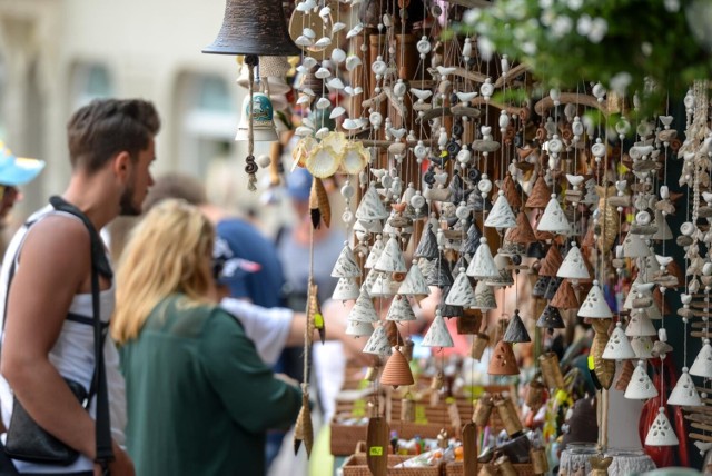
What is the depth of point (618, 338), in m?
5.180
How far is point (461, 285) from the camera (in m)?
5.320
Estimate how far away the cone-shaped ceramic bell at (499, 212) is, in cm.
527.7
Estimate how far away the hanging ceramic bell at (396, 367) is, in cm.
575.4
